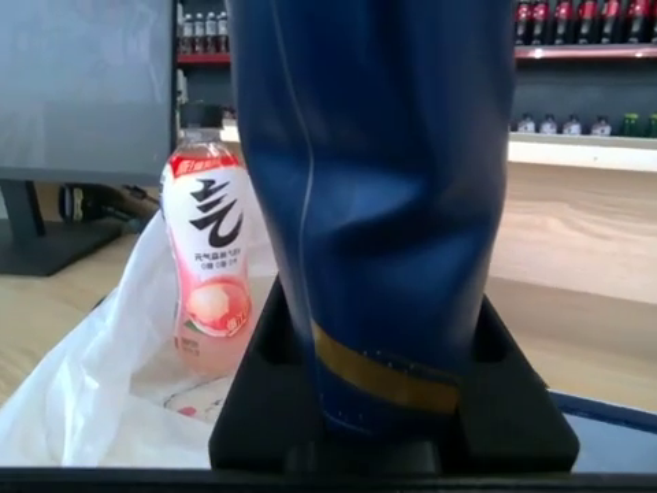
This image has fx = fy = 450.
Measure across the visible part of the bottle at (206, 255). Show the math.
True size ≈ 21.8 cm
Edge pixels: (204, 106), (208, 379)
Size in the image = √((208 − 204)² + (379 − 106)²) = 273 px
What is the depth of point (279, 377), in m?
0.08
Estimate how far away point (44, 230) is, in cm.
70.3
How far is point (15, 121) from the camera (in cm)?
62.3
